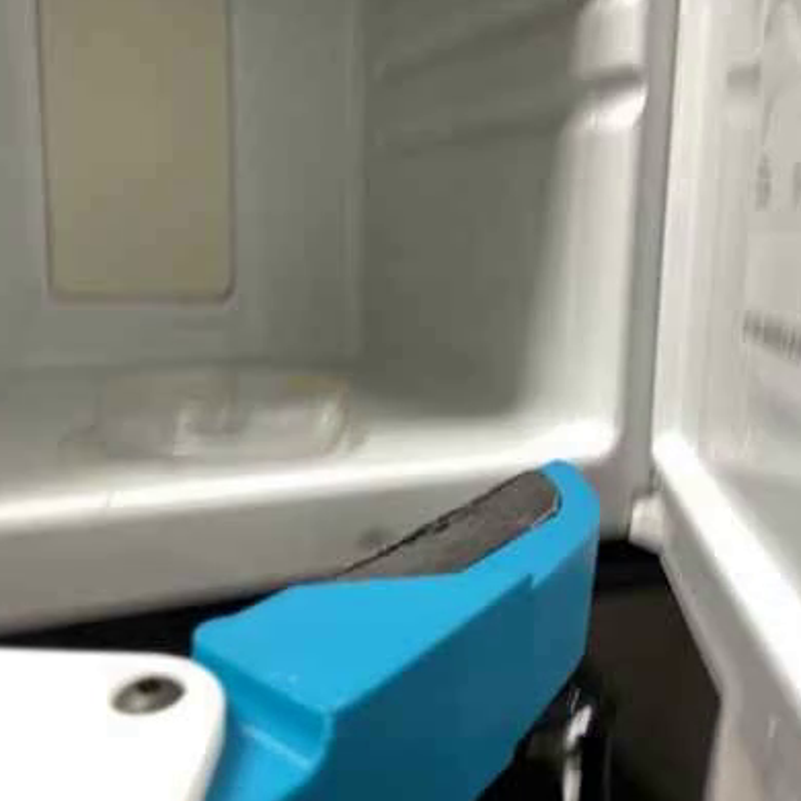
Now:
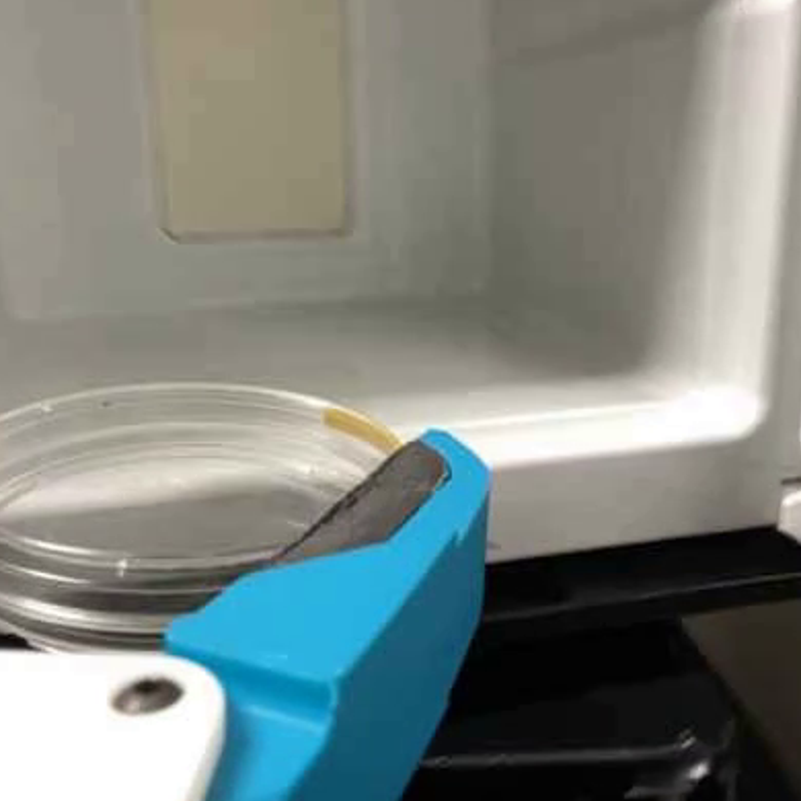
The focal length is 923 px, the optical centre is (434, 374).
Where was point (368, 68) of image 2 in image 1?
[252, 153]
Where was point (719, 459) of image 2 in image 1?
[585, 476]
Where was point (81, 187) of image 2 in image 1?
out of view
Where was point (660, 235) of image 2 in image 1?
[526, 301]
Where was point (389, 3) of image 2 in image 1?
[273, 97]
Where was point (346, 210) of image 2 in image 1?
[227, 278]
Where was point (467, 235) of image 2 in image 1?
[338, 304]
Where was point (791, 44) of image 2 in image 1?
[634, 156]
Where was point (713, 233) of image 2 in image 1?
[573, 299]
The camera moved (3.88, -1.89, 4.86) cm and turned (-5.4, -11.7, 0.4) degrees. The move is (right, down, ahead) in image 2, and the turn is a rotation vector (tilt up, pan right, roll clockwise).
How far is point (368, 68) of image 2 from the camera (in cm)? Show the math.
Match in image 1: (252, 153)
Lens distortion: small
Without the rotation = (252, 153) rotated by (5.4, 11.7, -0.4) degrees = (439, 64)
Disparity in x = 439 - 368 = 71 px
Pixels from centre = 439 - 434 = 5 px
Depth = (focal length * move right - pixels from centre * move ahead) / disparity = (923 * 3.88 - 5 * 4.86) / 71 = (3581.24 - 24.3) / 71 = 3556.94 / 71 = 50.1 cm
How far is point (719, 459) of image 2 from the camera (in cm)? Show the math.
Match in image 1: (585, 476)
Lens distortion: small
Without the rotation = (585, 476) rotated by (5.4, 11.7, -0.4) degrees = (787, 390)
Disparity in y = 390 - 459 = -69 px
Pixels from centre = 390 - 374 = 16 px
Depth = (focal length * move down - pixels from centre * move ahead) / disparity = (923 * (-1.89) - 16 * 4.86) / (-69) = (-1744.47 - 77.76) / (-69) = -1822.23 / (-69) = 26.4 cm
